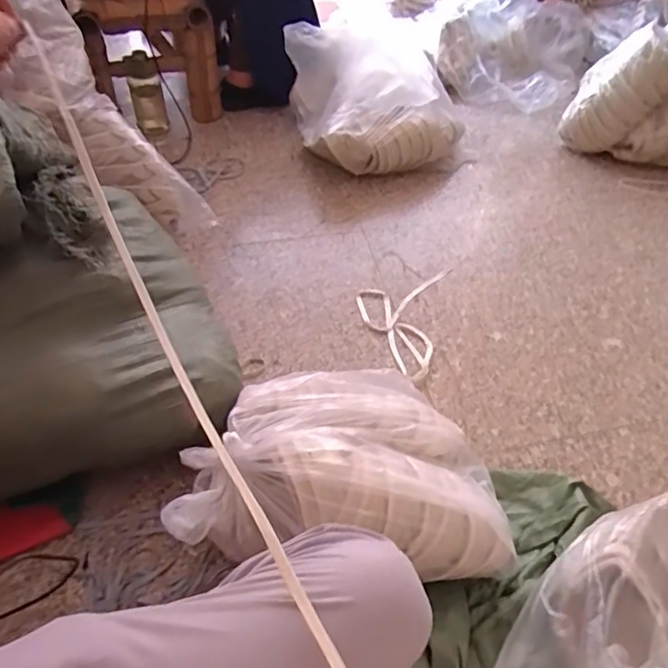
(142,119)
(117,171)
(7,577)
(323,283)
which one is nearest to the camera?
(7,577)

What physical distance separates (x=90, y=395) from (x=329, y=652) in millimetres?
497

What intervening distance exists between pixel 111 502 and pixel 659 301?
114.5 centimetres

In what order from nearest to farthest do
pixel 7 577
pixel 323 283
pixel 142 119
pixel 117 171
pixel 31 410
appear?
1. pixel 31 410
2. pixel 7 577
3. pixel 117 171
4. pixel 323 283
5. pixel 142 119

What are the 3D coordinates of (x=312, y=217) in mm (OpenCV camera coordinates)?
(-51, -275, 1348)

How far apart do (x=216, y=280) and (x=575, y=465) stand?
77.3cm

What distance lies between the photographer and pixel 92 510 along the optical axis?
2.818 feet

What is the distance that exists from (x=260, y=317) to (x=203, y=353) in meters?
0.338

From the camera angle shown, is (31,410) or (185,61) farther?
(185,61)

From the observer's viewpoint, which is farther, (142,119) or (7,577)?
(142,119)

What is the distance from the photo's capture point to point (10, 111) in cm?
73.6

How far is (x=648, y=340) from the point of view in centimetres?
114.0

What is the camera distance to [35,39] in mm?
960

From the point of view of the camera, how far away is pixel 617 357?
3.632 feet

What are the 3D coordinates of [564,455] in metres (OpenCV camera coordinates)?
(0.392, 0.207, 0.968)

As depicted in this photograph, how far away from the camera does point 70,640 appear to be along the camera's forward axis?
37.2 cm

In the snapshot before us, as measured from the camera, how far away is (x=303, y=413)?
2.546 ft

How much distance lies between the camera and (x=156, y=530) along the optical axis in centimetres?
84.2

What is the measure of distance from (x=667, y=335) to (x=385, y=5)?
5.553ft

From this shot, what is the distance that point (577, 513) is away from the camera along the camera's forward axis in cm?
83.7

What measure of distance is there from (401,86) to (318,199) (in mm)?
363

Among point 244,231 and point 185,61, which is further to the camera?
point 185,61

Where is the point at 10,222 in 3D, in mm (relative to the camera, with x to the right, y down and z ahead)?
(-362, -124, 637)
